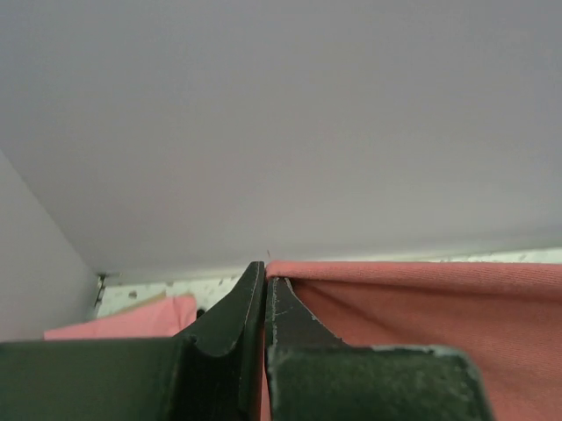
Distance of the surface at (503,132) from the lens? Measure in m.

About 0.546 metres from the camera.

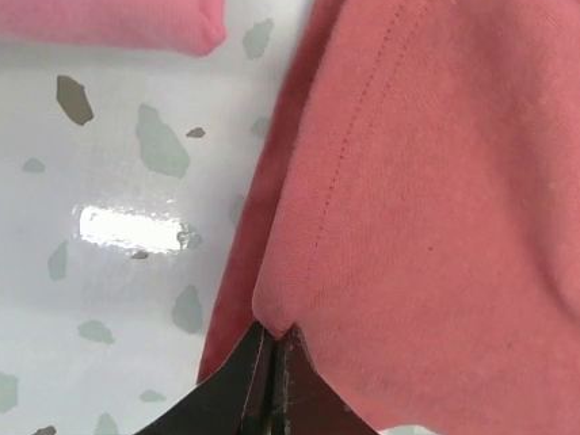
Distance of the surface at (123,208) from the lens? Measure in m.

About 0.161 metres from the camera.

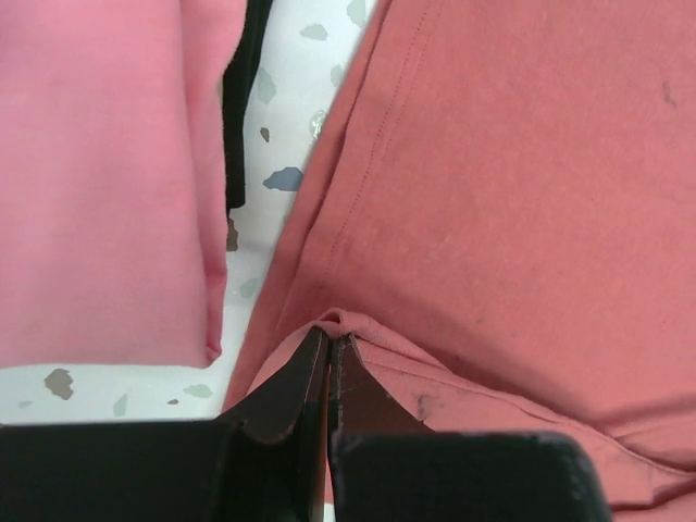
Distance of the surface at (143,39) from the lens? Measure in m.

About 0.106 metres from the camera.

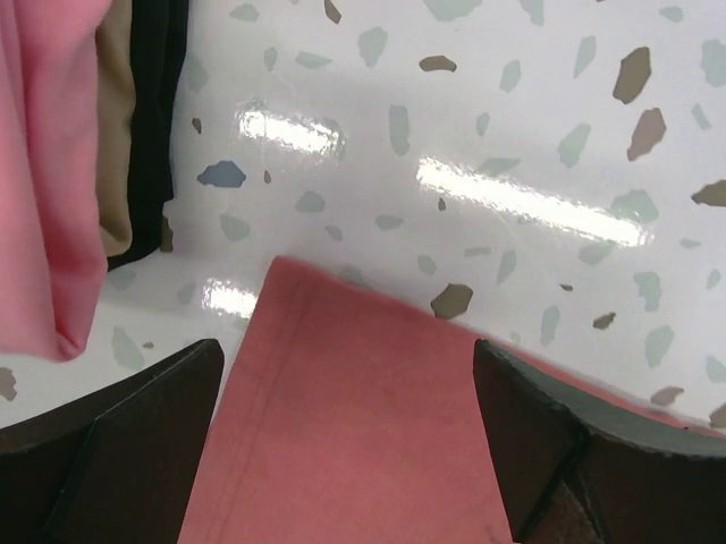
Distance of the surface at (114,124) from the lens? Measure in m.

About 0.156 metres from the camera.

